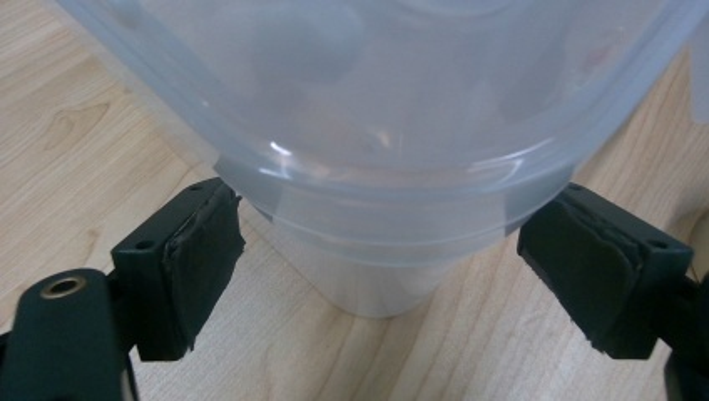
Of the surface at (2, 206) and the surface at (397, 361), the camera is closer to the surface at (397, 361).
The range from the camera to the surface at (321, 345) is 13.8 centimetres.
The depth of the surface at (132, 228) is 16.2 centimetres.
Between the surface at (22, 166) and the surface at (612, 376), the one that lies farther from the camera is the surface at (22, 166).
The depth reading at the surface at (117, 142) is 18.4 centimetres.
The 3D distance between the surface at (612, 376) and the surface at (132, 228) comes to 20.2 centimetres.
